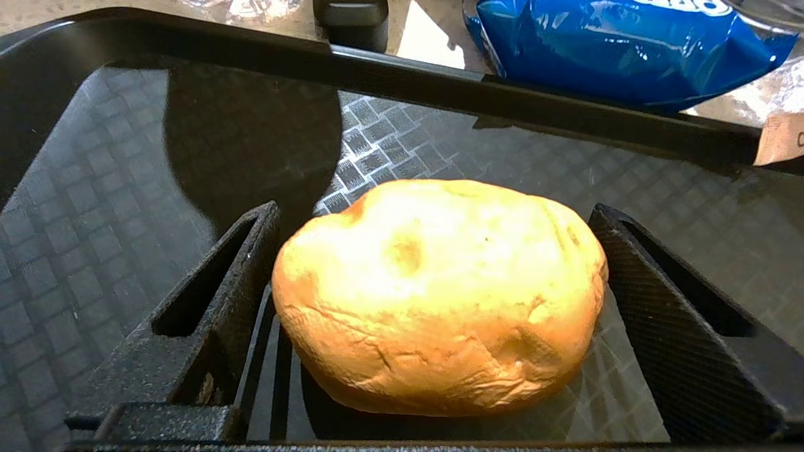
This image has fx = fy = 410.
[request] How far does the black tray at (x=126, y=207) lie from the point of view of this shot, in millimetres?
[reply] Its depth is about 144 mm.
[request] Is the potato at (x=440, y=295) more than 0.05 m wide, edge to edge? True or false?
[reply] True
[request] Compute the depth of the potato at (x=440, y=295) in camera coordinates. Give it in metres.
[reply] Somewhere near 0.086 m.
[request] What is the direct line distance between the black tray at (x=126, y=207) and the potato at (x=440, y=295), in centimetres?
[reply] Around 12.3 cm.
